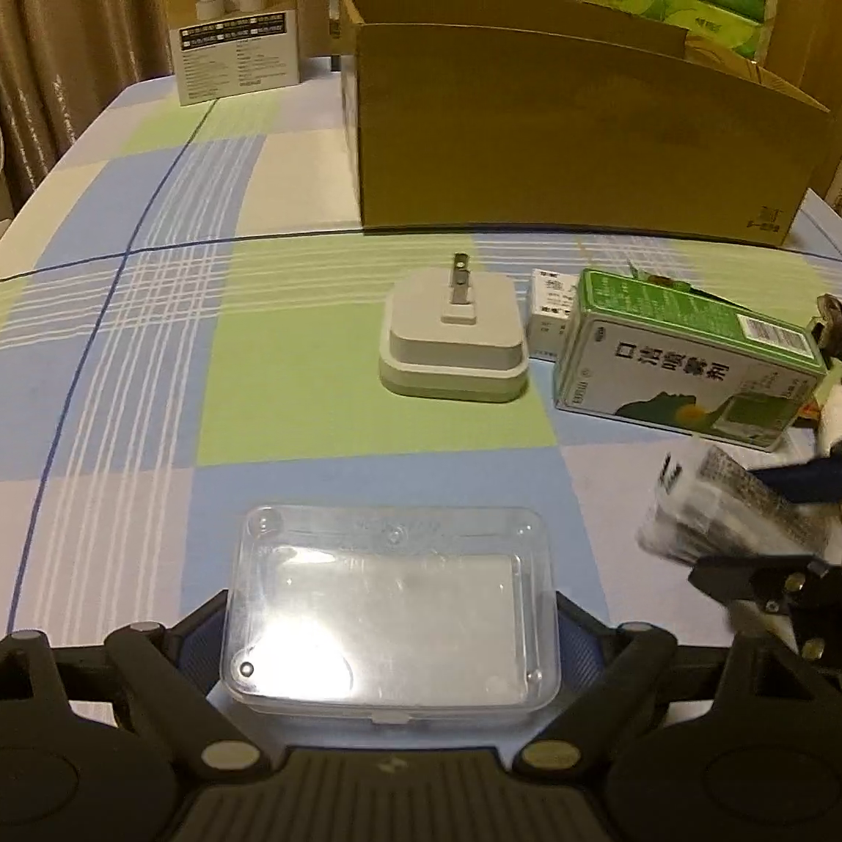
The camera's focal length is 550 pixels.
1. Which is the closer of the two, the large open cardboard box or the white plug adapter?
the white plug adapter
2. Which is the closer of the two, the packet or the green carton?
the packet
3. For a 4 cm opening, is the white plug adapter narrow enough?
no
